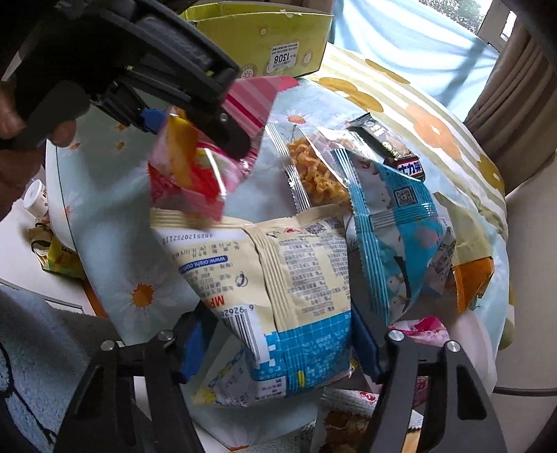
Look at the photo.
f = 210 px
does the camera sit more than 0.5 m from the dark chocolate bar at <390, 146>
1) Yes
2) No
2
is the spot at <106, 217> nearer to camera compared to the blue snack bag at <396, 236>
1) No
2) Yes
1
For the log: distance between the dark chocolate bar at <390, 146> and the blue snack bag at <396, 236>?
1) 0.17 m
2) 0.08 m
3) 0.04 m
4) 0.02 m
1
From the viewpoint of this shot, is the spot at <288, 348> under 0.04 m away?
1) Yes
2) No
2
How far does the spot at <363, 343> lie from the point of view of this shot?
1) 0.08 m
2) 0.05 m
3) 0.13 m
1
